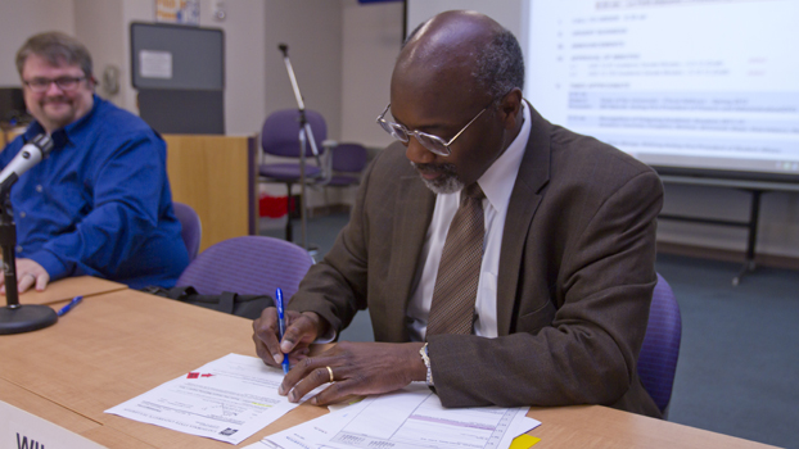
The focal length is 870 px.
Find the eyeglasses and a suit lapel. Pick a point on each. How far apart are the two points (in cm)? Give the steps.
Eyeglasses: at (423, 136), depth: about 137.1 cm
Suit lapel: at (520, 217), depth: about 141.7 cm
Offset in the image plane: about 20.5 cm
Depth offset = 141.7 - 137.1 = 4.6 cm
Straight-line distance = sqrt(offset in the image plane^2 + depth offset^2) = sqrt(20.5^2 + 4.6^2) = 21.0 cm
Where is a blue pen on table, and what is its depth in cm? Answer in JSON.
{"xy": [281, 326], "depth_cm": 139.3}
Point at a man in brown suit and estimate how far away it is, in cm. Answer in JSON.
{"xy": [531, 246], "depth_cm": 140.3}
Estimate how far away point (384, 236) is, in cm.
159.2
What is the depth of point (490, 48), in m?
1.352
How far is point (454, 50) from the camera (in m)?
1.340
